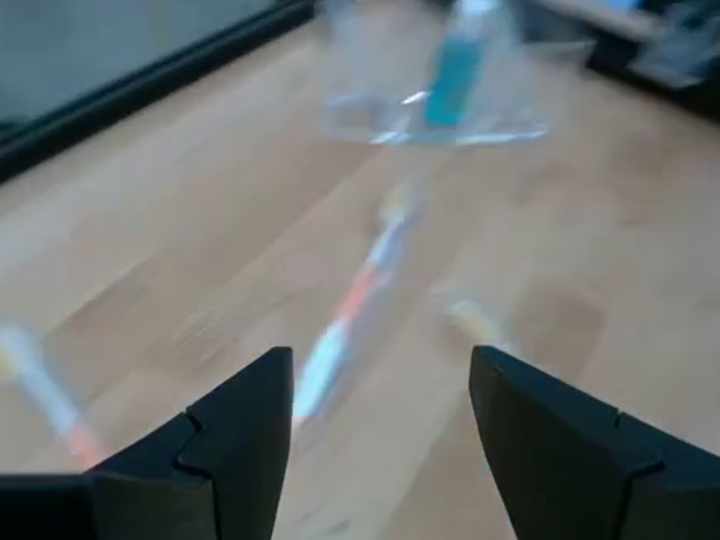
(1) Which has the larger distance to the camera, the point at x=498, y=505 or the point at x=503, y=128?
Solution: The point at x=503, y=128.
(2) Which of these two is further from the camera: the point at x=239, y=471, the point at x=111, y=118?
Solution: The point at x=111, y=118.
(3) Please tell me the depth of the point at x=26, y=192 as seen from the camera.
Solution: 31.3 centimeters.
(4) How far is the point at x=606, y=481 from me, looking through this camera?
Solution: 6.4 centimeters.
(5) At what distance from the camera does the point at x=715, y=86 appear?
Solution: 47.8 centimeters.
